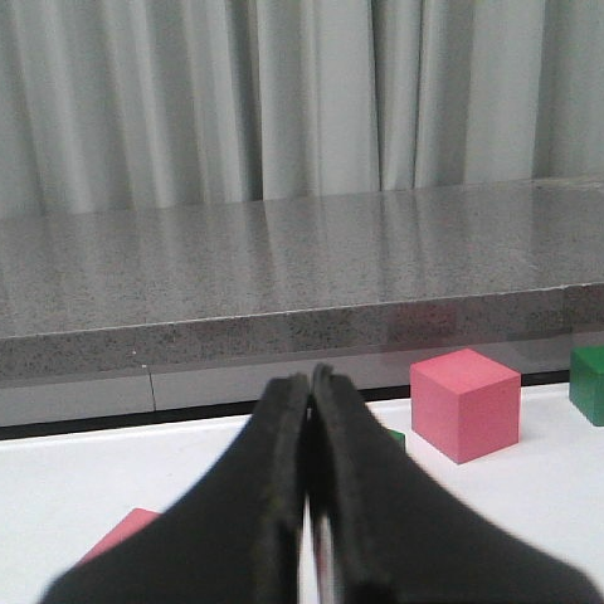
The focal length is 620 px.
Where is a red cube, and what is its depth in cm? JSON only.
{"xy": [464, 408], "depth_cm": 45.4}
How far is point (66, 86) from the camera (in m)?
1.062
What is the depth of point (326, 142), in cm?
112.6
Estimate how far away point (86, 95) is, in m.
1.087
